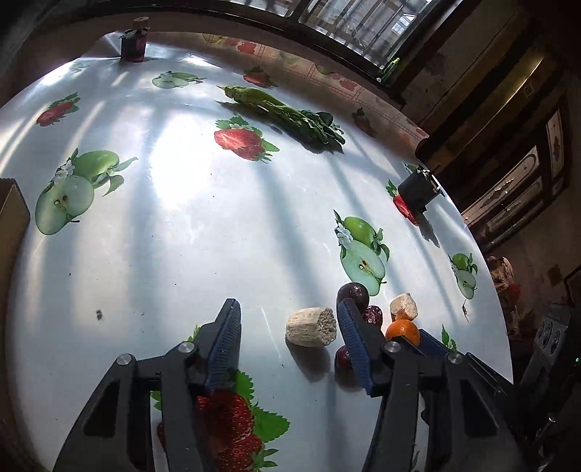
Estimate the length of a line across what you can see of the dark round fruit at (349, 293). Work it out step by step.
Actual size: about 2.4 cm
Edge pixels: (338, 290), (369, 300)
Apparent size = sqrt((369 - 338)^2 + (300 - 290)^2) = 33 px
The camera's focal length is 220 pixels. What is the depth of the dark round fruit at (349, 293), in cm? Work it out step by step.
Distance = focal length * actual size / apparent size = 220 * 2.4 / 33 = 16.0 cm
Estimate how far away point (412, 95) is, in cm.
94.5
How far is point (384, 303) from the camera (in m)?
0.188
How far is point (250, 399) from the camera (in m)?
0.102
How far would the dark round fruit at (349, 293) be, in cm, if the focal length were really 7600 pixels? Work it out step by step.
Distance = focal length * actual size / apparent size = 7600 * 2.4 / 33 = 552.7 cm
